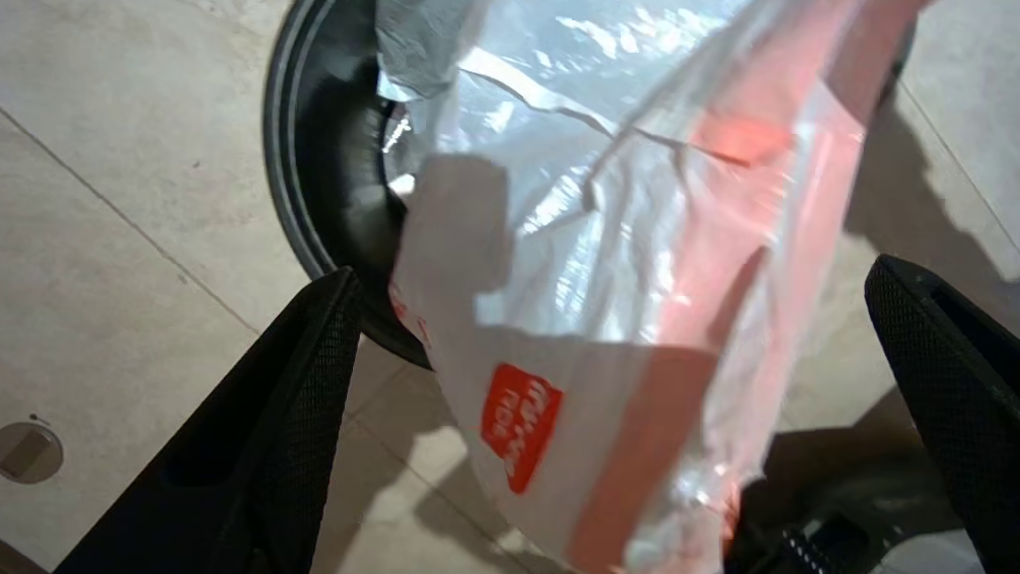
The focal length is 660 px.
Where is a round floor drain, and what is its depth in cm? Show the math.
Location: (25, 452)
Edge pixels: (25, 422), (25, 483)
Apparent span = 483 - 422 = 61 px
Actual span ≈ 5.7 cm
Distance = focal length * actual span / apparent span = 660 * 5.7 / 61 = 61.7 cm
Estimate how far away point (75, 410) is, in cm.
59.1
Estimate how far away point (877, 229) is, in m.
0.677
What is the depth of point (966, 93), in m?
0.652
